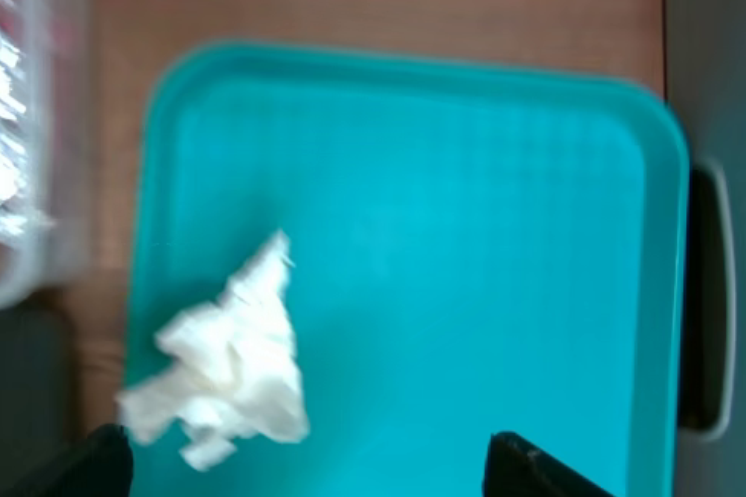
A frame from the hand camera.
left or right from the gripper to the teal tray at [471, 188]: right
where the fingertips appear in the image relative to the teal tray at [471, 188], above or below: below
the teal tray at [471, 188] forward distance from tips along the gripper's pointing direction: 20.7 centimetres
